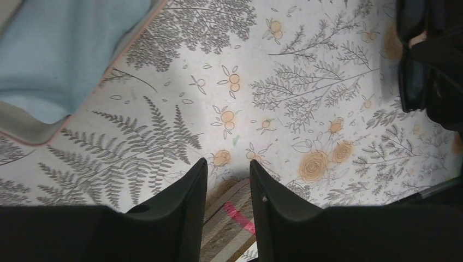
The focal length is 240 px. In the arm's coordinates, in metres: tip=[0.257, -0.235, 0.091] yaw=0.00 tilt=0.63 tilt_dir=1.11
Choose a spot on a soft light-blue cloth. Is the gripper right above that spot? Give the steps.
Soft light-blue cloth: pixel (61, 36)
Where the gripper would land: (203, 127)
Offset right in the picture ≈ -0.100 m
Offset up in the picture ≈ 0.078 m
Picture right, in the arm's axes = (cos(yaw), sin(yaw)) = (cos(0.00), sin(0.00)) = (1.000, 0.000)
Picture up, in the arm's axes = (-sin(yaw), cos(yaw)) = (0.000, 1.000)
Move = offset right × picture right + offset up × picture up = -0.100 × (1.000, 0.000) + 0.078 × (0.000, 1.000) = (-0.100, 0.078) m
Goal = tip + move = (0.257, -0.235) + (-0.100, 0.078) = (0.157, -0.157) m
Length of the move = √((-0.100)² + 0.078²) = 0.127 m
Lined up (within 0.02 m)? 0.127 ≥ 0.02, so no
